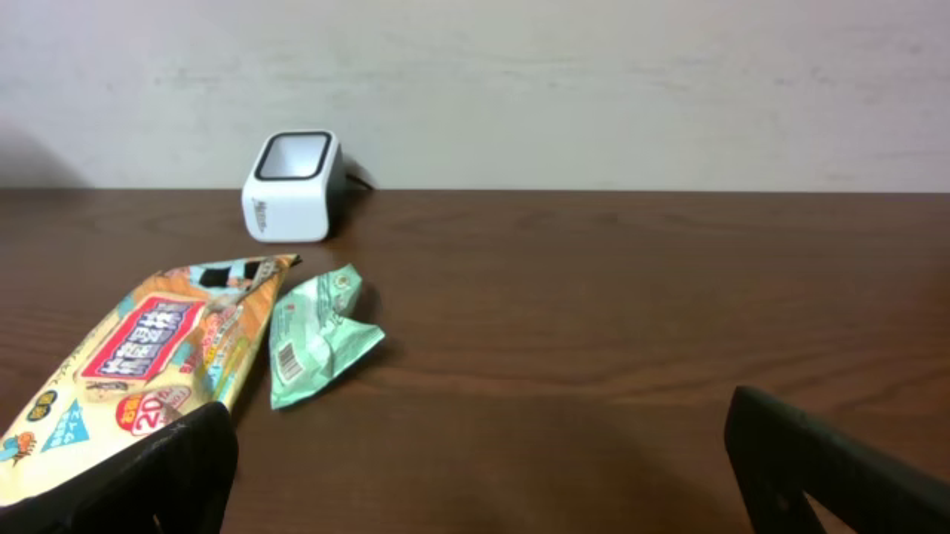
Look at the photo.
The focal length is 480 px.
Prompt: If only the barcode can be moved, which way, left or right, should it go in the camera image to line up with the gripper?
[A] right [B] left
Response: A

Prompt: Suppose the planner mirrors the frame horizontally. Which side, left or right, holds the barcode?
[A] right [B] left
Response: A

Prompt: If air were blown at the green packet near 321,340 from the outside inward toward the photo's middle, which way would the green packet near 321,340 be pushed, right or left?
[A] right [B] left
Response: A

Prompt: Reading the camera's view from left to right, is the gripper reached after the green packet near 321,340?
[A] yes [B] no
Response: A

